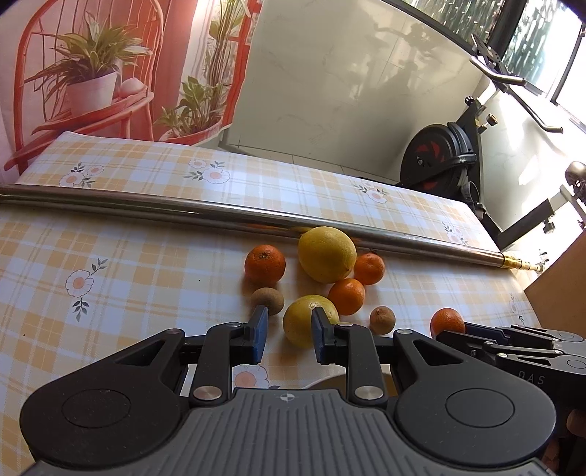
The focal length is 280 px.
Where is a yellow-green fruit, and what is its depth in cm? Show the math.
Pixel: (326, 252)
Edge pixels: (298, 255), (356, 255)
Size in pixels = 356 - 298 = 58 px
Actual size ≈ 5.8 cm
Distance from the camera = focal length · actual size / size in pixels = 280 · 5.8 / 58 = 28.0 cm
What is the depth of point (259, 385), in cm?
20.0
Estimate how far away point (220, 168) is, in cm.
38.2
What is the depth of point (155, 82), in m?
0.600
